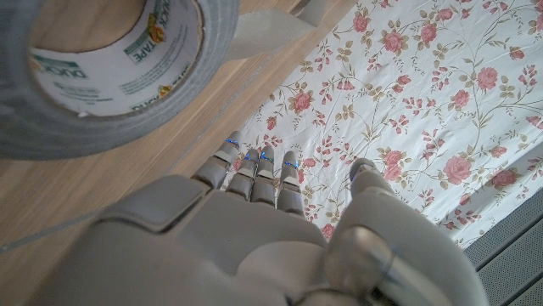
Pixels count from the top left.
Please estimate how far the surface at column 453, row 49 lies from the roll seen at column 103, row 68. Report lengths in cm.
It's about 86.8 centimetres.

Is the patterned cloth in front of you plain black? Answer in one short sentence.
No, it is white with a pink and red floral pattern.

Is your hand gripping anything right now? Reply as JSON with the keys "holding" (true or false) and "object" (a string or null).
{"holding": false, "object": null}

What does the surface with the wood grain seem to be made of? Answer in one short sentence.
It seems to be made of wood or a wood-look laminate.

does the camera sit more than 30 centimetres from the surface at column 473, row 118
Answer yes or no.
Yes.

nearer the camera? the roll seen at column 103, row 68 or the surface at column 100, row 167
The roll seen at column 103, row 68, I think.

